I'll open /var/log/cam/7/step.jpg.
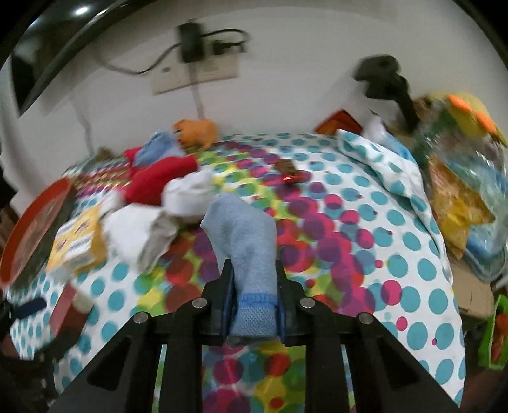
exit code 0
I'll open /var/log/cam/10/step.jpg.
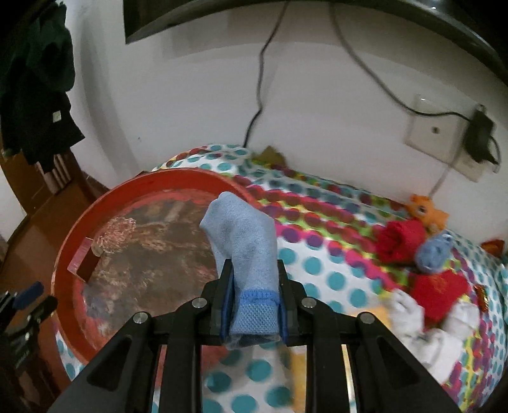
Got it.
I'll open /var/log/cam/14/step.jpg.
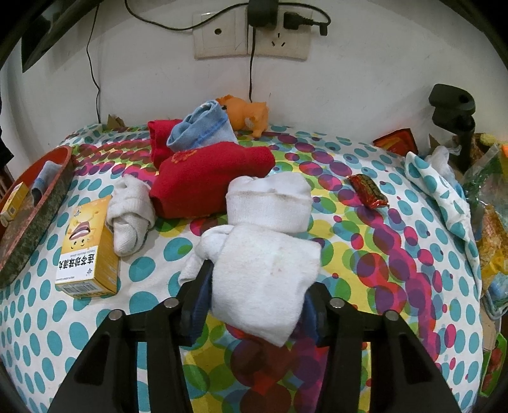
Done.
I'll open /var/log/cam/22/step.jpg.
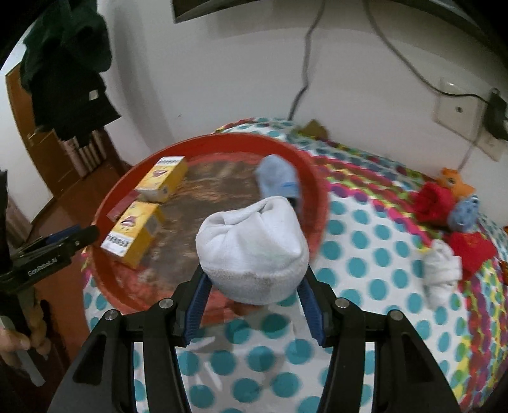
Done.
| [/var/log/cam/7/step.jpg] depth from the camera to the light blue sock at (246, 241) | 10.1 centimeters |
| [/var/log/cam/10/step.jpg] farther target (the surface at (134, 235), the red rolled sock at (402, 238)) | The surface at (134, 235) |
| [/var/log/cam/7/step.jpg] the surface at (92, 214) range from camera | 19.3 centimeters |
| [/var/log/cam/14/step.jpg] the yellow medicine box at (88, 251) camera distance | 10.6 centimeters |
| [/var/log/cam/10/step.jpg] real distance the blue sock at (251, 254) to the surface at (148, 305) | 17.1 centimeters |
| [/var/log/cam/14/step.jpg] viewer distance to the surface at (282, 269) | 9.3 centimeters |
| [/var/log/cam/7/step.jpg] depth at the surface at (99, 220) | 18.5 centimeters |
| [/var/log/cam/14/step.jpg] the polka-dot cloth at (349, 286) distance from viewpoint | 12.5 centimeters |
